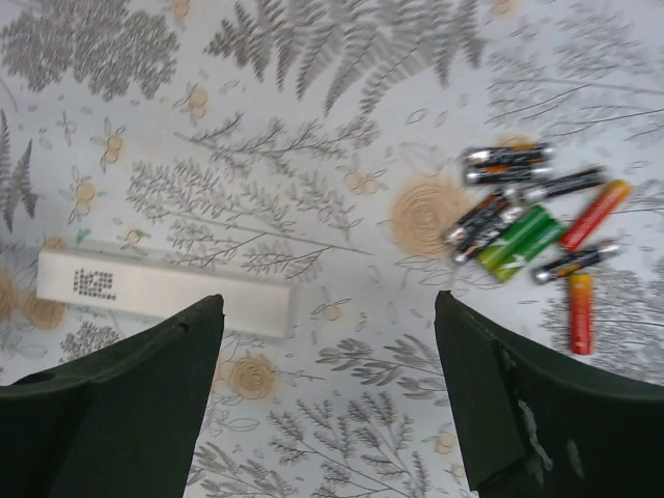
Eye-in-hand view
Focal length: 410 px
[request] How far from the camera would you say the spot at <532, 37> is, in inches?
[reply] 8.4
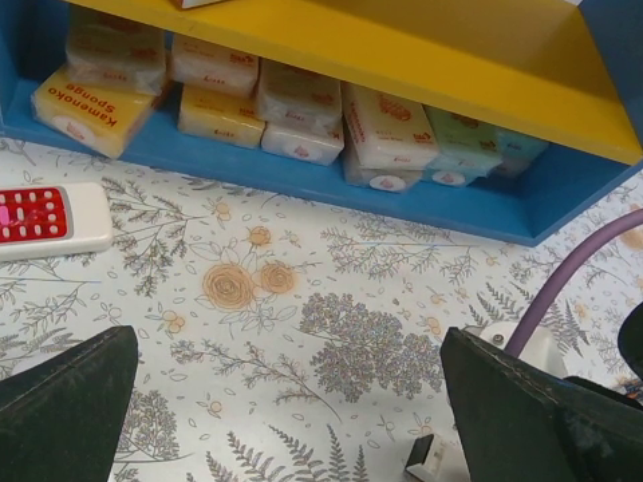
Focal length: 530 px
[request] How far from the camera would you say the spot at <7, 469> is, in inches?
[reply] 3.1
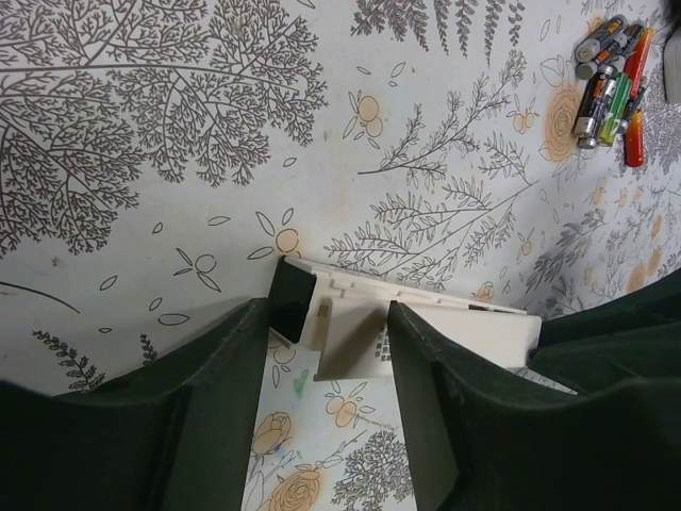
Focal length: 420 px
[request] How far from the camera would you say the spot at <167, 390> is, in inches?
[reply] 2.8
